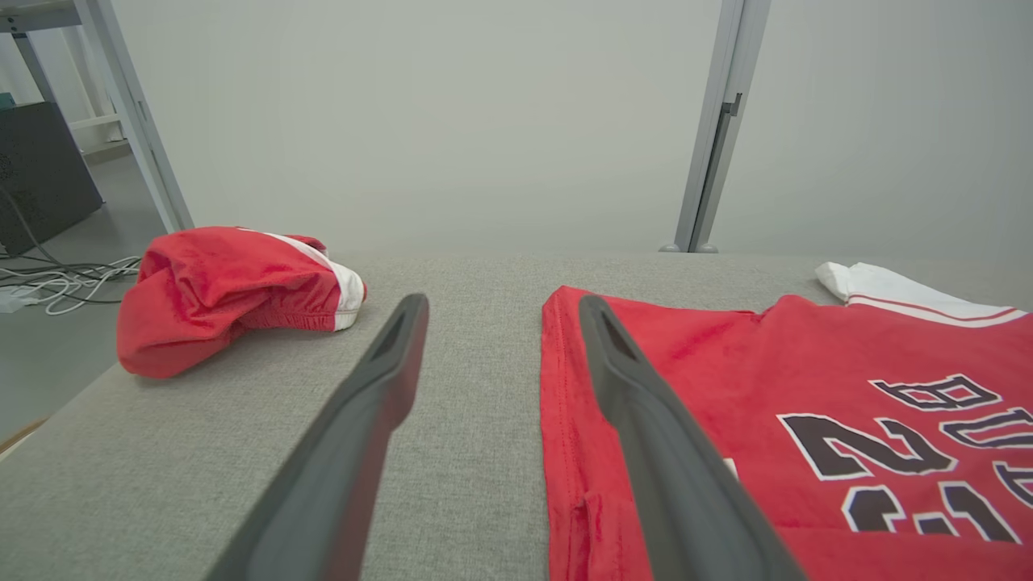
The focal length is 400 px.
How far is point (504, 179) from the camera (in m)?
0.698
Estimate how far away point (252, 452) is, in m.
0.225
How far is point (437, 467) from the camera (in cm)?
21.4
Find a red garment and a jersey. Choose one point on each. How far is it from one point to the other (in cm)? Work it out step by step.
Red garment: pixel (231, 281), depth ≈ 26.3 cm
Jersey: pixel (859, 402), depth ≈ 23.7 cm
Difference across the image ≈ 41.2 cm
Depth difference = 26.3 - 23.7 = 2.6 cm
Distance = √(difference across the image² + depth difference²) = √(41.2² + 2.6²) = 41.3 cm
